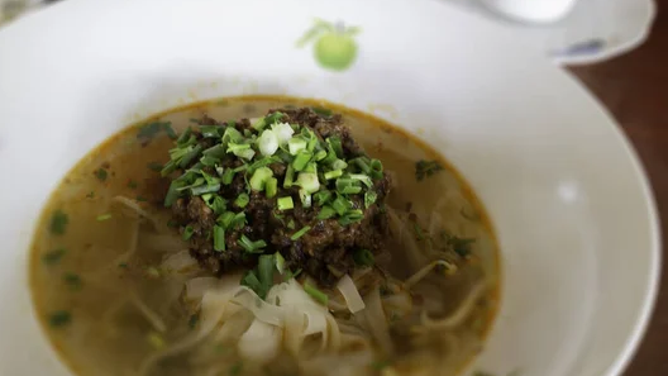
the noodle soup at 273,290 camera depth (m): 0.294
